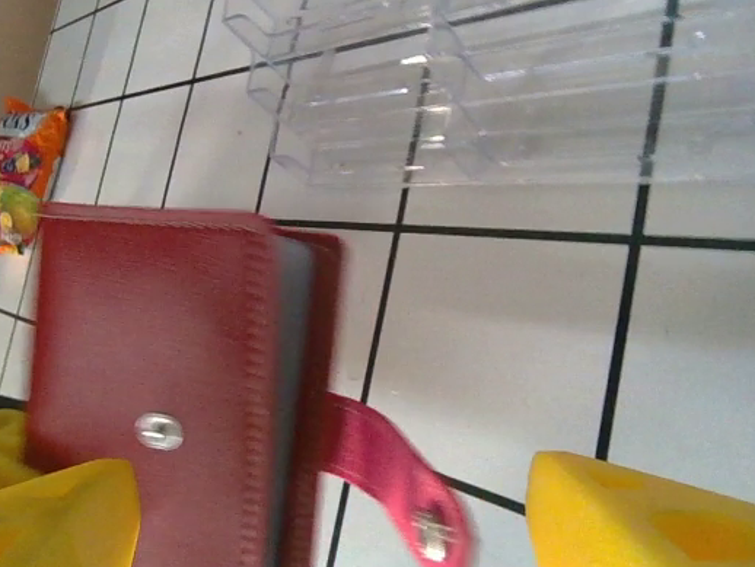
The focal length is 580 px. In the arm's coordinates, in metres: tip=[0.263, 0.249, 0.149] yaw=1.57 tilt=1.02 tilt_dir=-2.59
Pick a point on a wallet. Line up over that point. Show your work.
Wallet: at (163, 385)
Going straight down, the gripper lands at: (593, 479)
Gap right in the image ≈ -0.051 m
Gap up in the image ≈ 0.023 m
Image right, in the arm's axes = (cos(yaw), sin(yaw)) = (cos(1.57), sin(1.57)) = (0.001, 1.000)
Image up, in the arm's axes = (-sin(yaw), cos(yaw)) = (-1.000, 0.001)
Move = gap right × image right + gap up × image up = -0.051 × (0.001, 1.000) + 0.023 × (-1.000, 0.001) = (-0.023, -0.051) m
Target = tip + move = (0.263, 0.249) + (-0.023, -0.051) = (0.240, 0.198) m
Distance to move = √((-0.023)² + (-0.051)²) = 0.056 m
Lined up to begin with (within 0.02 m)? 0.056 ≥ 0.02, so no
